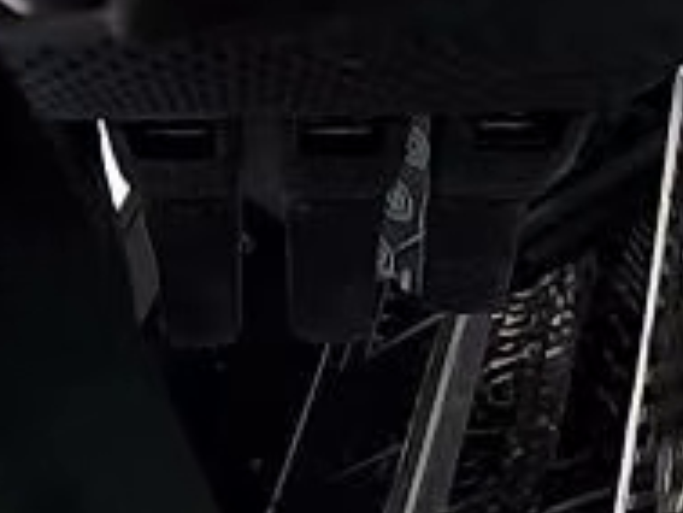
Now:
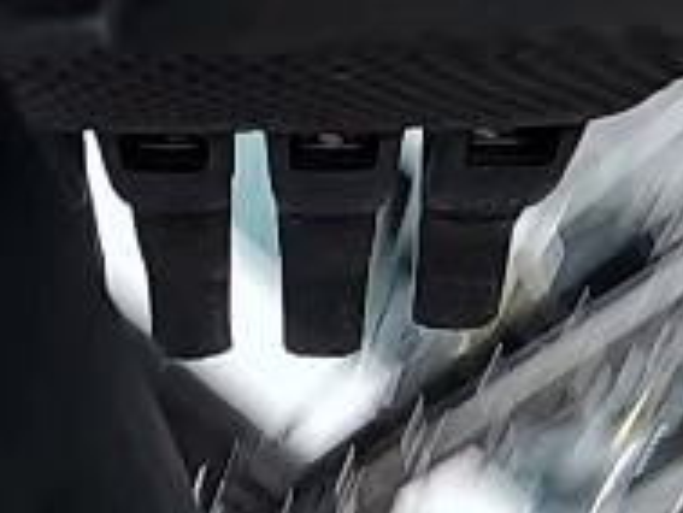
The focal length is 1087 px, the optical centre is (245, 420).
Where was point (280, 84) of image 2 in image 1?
on the gripper
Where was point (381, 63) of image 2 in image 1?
on the gripper
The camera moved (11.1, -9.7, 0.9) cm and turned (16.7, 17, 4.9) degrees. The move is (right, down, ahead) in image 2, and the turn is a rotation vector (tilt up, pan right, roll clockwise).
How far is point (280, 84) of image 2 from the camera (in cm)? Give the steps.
Match in image 1: it moves with the camera, so can't triangulate
Depth by eye: about 7.5 cm
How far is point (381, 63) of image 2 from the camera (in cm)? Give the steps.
Match in image 1: it moves with the camera, so can't triangulate
Depth by eye: about 7.1 cm
